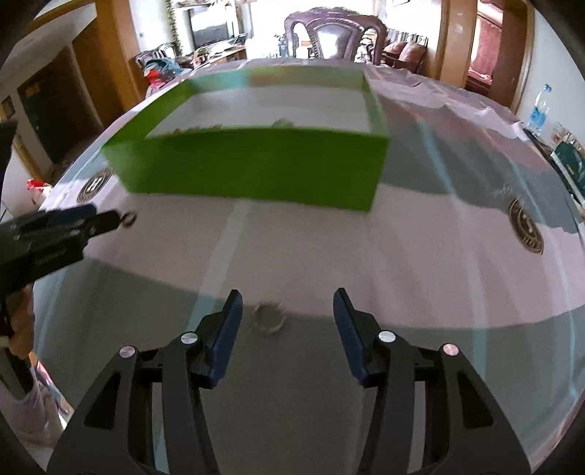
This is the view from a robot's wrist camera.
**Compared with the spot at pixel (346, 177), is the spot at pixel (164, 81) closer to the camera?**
No.

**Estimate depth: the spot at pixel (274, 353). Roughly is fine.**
0.13 m.

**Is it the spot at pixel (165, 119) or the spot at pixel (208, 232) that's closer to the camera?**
The spot at pixel (208, 232).

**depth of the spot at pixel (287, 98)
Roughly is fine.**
0.29 m.

